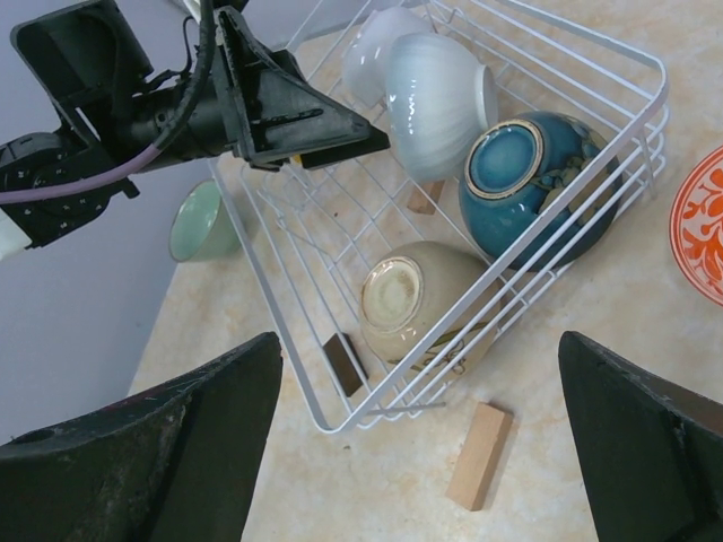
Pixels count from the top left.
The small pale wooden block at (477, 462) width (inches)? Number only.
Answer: 1.1
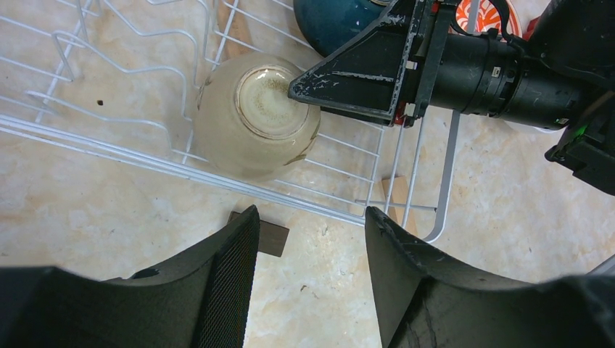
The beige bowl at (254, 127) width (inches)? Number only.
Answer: 3.8
